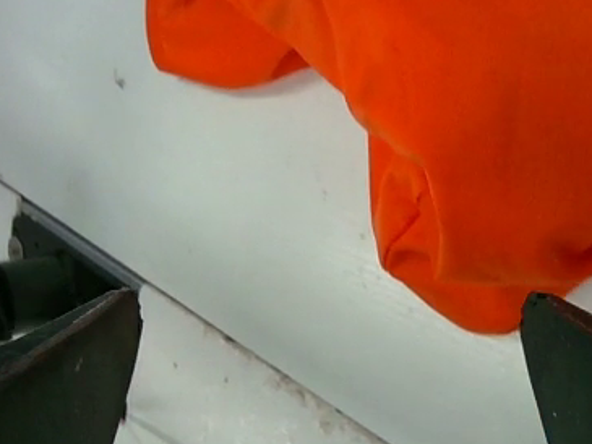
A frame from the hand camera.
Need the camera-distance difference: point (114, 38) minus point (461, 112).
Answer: 29.8 centimeters.
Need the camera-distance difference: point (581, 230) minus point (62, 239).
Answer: -36.7 centimeters.
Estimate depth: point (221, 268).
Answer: 43.7 centimeters.
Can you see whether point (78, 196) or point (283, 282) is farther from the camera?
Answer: Point (78, 196).
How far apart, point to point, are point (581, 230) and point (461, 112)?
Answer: 5.3 centimeters.
